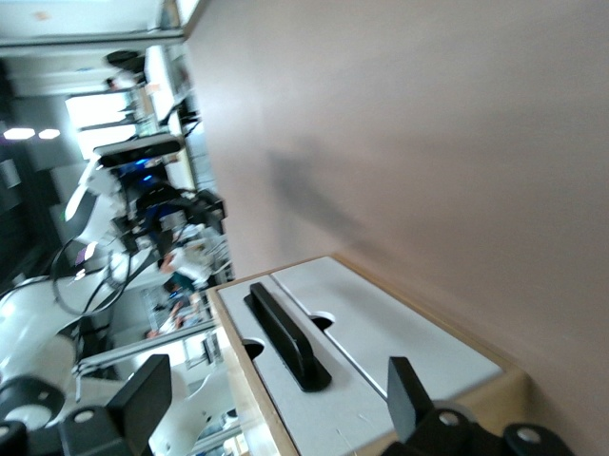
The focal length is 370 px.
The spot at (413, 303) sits 41.3 cm from the camera.
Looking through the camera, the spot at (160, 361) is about 14.0 cm away.
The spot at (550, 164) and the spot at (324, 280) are 31.3 cm apart.
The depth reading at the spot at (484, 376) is 29.2 cm.
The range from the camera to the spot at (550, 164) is 23.5 cm.
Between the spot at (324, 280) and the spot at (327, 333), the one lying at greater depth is the spot at (324, 280).
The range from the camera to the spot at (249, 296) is 46.4 cm.
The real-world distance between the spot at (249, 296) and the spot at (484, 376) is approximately 27.7 cm.
